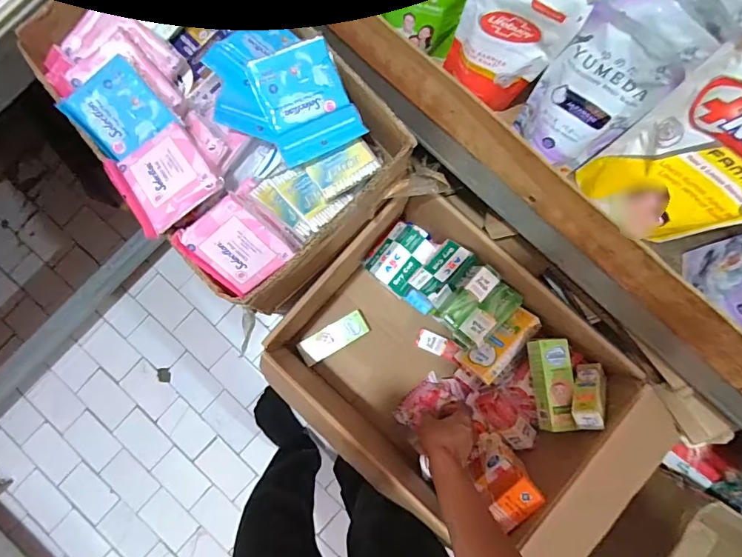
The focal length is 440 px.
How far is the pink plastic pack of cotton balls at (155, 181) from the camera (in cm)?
45.9
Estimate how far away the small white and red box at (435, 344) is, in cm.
74.5
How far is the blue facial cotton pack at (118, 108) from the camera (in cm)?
47.3
